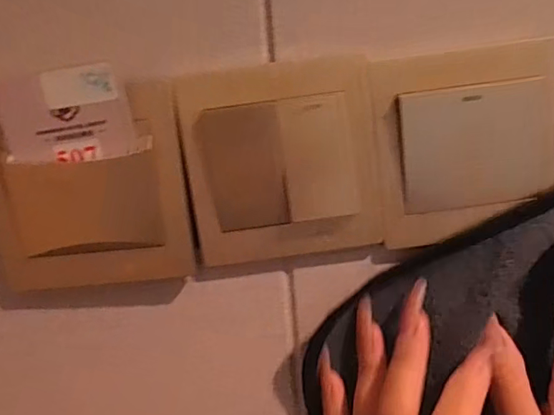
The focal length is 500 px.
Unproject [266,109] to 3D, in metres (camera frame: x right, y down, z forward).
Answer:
(-0.005, -0.043, 0.220)

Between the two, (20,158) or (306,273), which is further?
(306,273)

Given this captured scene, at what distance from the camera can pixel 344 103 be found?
222mm

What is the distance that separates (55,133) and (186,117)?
0.180 feet

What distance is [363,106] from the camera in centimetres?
22.2

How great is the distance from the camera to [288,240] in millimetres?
234

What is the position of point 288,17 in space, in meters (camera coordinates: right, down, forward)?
(0.005, -0.083, 0.220)

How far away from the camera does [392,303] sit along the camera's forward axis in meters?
0.243

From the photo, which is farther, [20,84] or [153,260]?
[153,260]

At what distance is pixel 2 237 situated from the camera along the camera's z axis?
22.7 centimetres

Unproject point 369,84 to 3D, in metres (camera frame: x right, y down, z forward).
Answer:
(0.041, -0.055, 0.221)

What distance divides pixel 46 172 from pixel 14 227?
1.19 inches

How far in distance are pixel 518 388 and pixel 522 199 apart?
8.7 centimetres

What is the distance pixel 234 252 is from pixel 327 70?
9.4 centimetres

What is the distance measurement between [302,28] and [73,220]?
133 millimetres

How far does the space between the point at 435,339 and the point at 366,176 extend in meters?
0.085

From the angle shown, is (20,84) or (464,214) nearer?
(20,84)

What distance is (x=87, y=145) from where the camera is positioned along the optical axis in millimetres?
217

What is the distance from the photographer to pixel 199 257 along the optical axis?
0.233 meters

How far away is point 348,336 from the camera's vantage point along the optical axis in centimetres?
24.8

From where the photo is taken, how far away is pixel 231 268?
239mm
